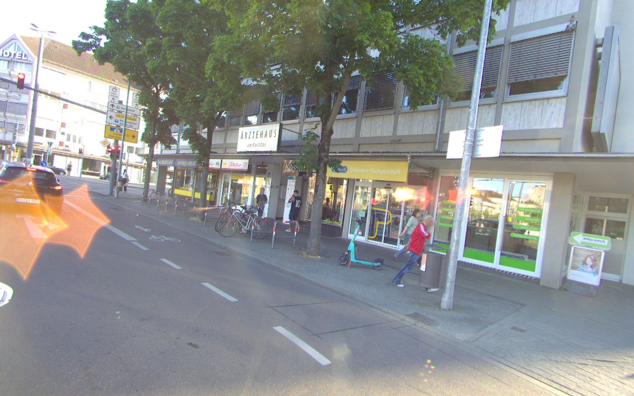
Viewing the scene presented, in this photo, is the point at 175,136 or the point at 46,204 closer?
the point at 46,204

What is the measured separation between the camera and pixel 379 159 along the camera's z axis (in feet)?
35.7

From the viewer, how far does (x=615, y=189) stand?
34.5 ft

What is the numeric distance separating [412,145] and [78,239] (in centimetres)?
1051

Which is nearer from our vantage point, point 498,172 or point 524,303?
point 524,303

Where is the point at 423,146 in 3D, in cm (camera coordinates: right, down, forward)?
(379, -212, 1177)

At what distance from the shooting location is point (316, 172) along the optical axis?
29.2 ft

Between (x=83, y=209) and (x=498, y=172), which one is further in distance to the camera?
(x=83, y=209)

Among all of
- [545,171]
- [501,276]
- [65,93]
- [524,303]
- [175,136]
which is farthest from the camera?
[65,93]

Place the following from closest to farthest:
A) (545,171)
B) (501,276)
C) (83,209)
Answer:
(545,171)
(501,276)
(83,209)

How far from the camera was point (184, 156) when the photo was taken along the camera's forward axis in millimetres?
20899

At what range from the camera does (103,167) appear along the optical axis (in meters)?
58.9

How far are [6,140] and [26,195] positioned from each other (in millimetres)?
57558

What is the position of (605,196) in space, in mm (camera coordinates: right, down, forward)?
(10241, -356, 11638)

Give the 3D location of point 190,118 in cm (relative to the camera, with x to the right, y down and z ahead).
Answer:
(-514, -342, 1307)

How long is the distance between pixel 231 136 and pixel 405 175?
1374 centimetres

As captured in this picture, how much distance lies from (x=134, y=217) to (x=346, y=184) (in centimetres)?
902

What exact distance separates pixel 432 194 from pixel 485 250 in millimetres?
2391

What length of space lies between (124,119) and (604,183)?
2343 centimetres

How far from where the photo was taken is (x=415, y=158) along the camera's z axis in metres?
9.88

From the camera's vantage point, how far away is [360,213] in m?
13.5

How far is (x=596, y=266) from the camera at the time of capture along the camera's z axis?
8.45m

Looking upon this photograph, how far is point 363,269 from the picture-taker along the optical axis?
8.40 m
